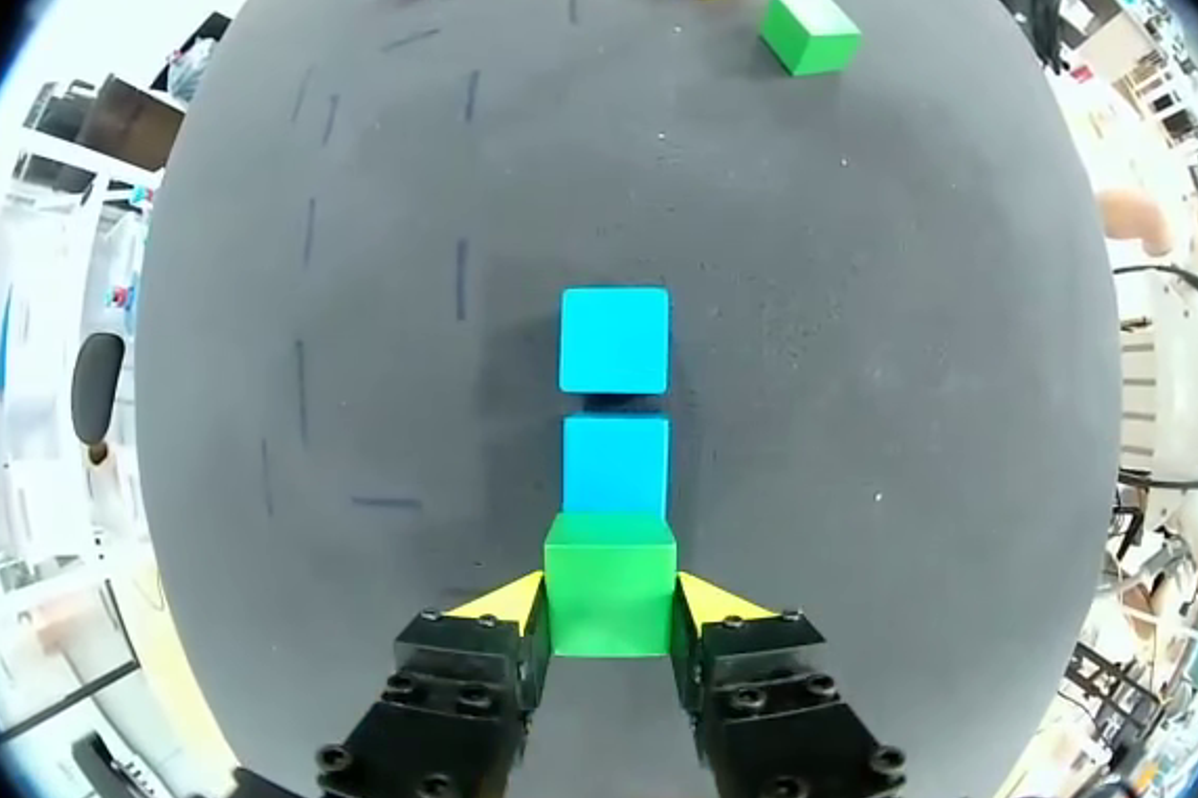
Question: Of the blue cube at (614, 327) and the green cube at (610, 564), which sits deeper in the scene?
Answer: blue cube

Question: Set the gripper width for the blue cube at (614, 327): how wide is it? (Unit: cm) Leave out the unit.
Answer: 2.9

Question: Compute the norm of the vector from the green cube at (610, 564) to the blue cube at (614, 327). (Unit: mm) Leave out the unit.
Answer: 63

